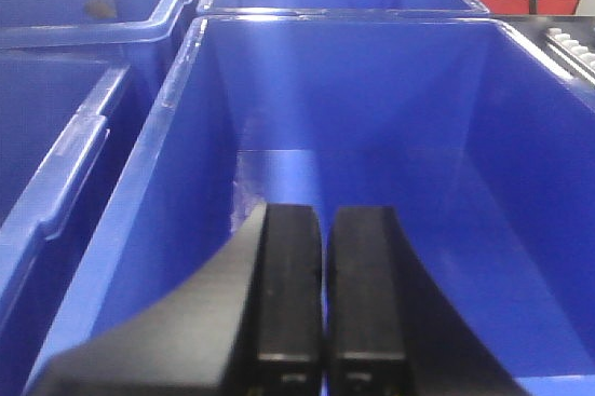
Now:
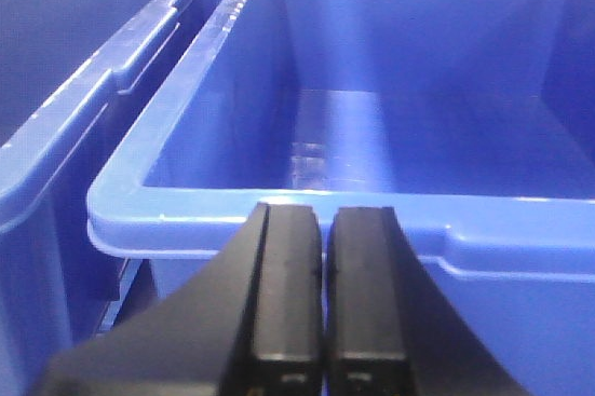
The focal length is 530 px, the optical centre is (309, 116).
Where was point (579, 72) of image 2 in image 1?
[497, 135]
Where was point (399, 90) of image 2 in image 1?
[334, 146]
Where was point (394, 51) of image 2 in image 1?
[328, 111]
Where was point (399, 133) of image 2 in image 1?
[334, 196]
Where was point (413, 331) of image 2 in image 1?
on the gripper
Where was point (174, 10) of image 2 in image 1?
[104, 118]
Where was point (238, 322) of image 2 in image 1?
on the gripper
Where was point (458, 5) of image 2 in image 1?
[386, 69]
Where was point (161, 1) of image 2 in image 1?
[90, 108]
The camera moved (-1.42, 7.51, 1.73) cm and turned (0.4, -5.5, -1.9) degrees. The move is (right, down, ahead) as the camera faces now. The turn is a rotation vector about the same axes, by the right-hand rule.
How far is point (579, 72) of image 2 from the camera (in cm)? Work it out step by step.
Match in image 1: (497, 135)
Lens distortion: small
Corrected for the turn = (497, 135) rotated by (-0.4, 5.5, 1.9) degrees = (556, 147)
Shift in y = 147 - 72 = 75 px
Pixels from centre = 147 - 116 = 31 px
Depth = (focal length × move down - pixels from centre × move ahead) / shift = (530 × 7.51 - 31 × 1.73) / 75 = (3980.3 - 53.63) / 75 = 3926.67 / 75 = 52.4 cm
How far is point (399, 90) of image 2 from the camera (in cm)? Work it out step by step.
Match in image 1: (334, 146)
Lens distortion: small
Corrected for the turn = (334, 146) rotated by (-0.4, 5.5, 1.9) degrees = (384, 152)
Shift in y = 152 - 90 = 62 px
Pixels from centre = 152 - 116 = 36 px
Depth = (focal length × move down - pixels from centre × move ahead) / shift = (530 × 7.51 - 36 × 1.73) / 62 = (3980.3 - 62.28) / 62 = 3918.02 / 62 = 63.2 cm
